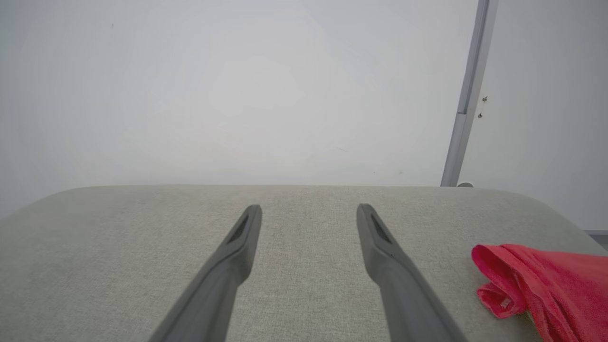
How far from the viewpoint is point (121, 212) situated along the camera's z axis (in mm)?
407

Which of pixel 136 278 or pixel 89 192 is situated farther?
pixel 89 192

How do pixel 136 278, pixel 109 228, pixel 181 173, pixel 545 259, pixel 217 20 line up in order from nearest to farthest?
pixel 545 259, pixel 136 278, pixel 109 228, pixel 217 20, pixel 181 173

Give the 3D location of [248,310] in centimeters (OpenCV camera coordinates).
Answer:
(-5.3, 13.6, 22.5)

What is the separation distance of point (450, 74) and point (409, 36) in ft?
0.40

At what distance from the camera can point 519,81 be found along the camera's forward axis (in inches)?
19.65

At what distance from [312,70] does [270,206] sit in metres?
0.32

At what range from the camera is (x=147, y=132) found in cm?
59.8

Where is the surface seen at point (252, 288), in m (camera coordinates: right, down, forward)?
(-0.053, 0.124, 0.246)

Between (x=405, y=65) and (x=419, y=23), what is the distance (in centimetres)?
8.0

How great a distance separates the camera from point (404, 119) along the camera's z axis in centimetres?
54.5

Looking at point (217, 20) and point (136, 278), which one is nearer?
point (136, 278)

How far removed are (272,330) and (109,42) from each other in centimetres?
67.1

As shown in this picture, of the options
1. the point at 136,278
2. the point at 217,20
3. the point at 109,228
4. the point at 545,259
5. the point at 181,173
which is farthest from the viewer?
the point at 181,173

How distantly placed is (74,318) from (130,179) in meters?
0.52

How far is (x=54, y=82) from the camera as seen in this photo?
1.829 ft

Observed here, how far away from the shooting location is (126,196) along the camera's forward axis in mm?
467

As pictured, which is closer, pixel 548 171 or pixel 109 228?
pixel 109 228

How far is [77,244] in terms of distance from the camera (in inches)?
13.13

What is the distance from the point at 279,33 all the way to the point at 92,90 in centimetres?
48.4

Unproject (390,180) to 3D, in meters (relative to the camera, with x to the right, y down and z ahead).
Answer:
(0.227, 0.029, 0.613)

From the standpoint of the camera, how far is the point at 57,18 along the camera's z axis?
490mm

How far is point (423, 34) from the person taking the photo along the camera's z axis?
46.7 centimetres
